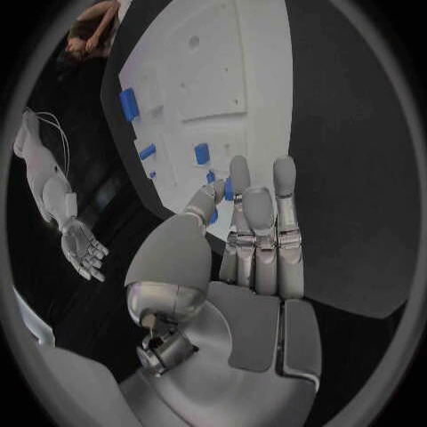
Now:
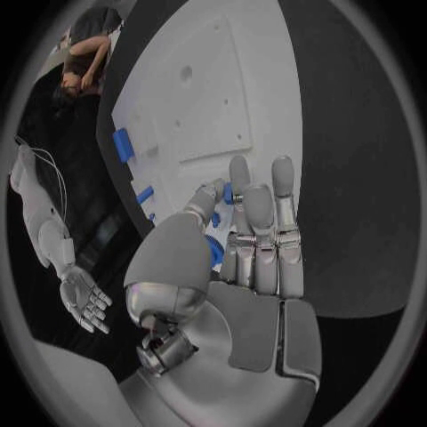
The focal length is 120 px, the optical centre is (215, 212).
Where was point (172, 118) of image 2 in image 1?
[178, 81]
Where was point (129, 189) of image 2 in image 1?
[131, 148]
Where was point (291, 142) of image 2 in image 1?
[282, 112]
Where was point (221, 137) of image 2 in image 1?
[220, 100]
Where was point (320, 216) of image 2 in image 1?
[307, 187]
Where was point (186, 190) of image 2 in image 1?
[186, 148]
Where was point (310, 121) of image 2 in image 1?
[302, 96]
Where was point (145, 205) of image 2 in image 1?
[146, 162]
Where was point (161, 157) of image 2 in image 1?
[165, 117]
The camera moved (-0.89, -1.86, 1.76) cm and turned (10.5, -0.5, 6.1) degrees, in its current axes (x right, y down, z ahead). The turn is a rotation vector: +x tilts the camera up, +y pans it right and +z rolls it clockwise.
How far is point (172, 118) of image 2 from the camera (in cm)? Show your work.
In image 1: (178, 81)
Lens distortion: too large to triangulate
Depth ≈ 13.6 cm
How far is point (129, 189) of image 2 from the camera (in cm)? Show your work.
In image 1: (131, 148)
Lens distortion: too large to triangulate
Depth ≈ 38.0 cm
